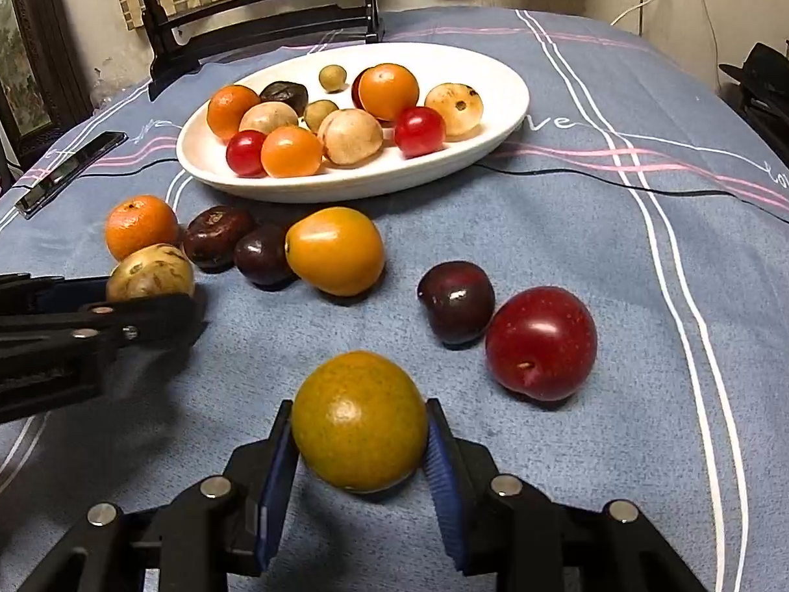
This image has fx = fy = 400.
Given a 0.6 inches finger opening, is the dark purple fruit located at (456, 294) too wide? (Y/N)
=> Y
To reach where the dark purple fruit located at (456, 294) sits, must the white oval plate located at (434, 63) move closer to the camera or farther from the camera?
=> Closer
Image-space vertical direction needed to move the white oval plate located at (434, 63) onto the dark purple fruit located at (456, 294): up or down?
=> Down
